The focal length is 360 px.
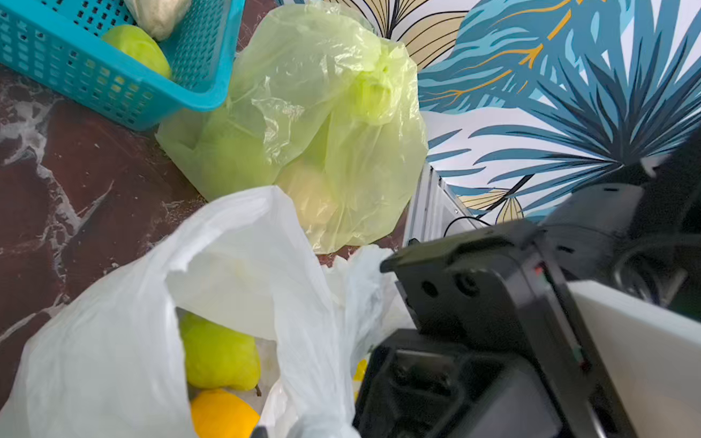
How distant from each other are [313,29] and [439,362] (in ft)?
0.904

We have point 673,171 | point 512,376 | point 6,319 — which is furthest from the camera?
point 6,319

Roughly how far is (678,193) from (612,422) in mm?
77

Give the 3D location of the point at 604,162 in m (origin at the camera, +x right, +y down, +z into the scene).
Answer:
(0.434, -0.090, 0.730)

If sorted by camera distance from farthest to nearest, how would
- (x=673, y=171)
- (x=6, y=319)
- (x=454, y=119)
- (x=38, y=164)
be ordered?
(x=454, y=119) > (x=38, y=164) > (x=6, y=319) > (x=673, y=171)

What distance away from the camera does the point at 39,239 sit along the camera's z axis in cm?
23.3

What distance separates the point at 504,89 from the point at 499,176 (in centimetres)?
17.7

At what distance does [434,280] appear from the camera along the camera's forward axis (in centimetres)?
13.0

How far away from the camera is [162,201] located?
32.1cm

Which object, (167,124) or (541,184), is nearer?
(167,124)

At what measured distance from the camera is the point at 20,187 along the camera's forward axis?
235 mm

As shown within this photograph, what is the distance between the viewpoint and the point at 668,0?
0.565m

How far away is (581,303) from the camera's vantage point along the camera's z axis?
120mm

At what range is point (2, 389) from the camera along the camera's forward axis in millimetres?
191

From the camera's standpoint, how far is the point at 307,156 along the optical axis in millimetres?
362

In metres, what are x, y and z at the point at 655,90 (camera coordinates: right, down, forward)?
(0.445, -0.178, 0.641)

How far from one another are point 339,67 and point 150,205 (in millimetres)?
206

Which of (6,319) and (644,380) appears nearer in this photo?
(644,380)

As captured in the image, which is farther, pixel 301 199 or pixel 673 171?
pixel 301 199

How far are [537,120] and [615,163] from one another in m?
0.158

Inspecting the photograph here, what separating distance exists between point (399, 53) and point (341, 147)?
9.5 centimetres

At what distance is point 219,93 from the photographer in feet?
0.923

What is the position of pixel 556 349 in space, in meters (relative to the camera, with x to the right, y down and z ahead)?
(0.056, 0.035, 0.111)
